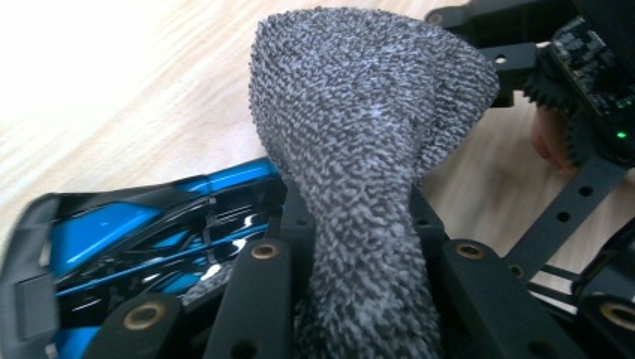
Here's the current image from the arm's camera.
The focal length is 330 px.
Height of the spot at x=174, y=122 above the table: 0 centimetres.
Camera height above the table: 15 centimetres.
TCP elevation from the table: 4 centimetres.
